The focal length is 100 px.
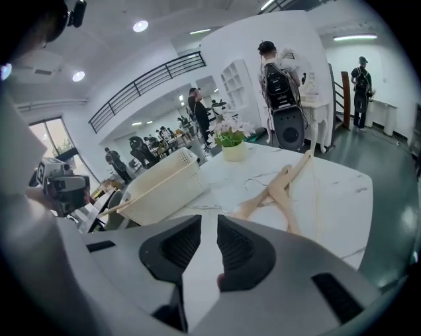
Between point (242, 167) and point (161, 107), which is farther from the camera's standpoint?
point (161, 107)

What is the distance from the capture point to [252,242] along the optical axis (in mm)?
58

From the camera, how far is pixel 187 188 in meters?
0.347

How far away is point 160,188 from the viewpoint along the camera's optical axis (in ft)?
0.974

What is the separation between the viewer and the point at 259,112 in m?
2.163

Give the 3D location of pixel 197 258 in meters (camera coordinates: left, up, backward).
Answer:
(0.033, -0.234, -0.206)

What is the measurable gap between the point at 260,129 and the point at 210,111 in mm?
2011

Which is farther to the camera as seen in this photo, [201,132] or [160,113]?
[160,113]

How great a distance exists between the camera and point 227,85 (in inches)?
95.43

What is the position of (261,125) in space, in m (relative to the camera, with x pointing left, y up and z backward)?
(-1.365, 1.118, -2.371)

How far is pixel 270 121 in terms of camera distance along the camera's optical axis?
1617 mm

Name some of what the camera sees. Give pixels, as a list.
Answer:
- loose hangers (283, 187)

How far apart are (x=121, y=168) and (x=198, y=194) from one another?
508.1cm

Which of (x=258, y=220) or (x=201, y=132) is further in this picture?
(x=201, y=132)

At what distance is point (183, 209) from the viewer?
14.48 inches

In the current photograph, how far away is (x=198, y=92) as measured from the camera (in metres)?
2.196

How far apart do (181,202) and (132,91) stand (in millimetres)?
5271

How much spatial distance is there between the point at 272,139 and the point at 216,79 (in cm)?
336.9
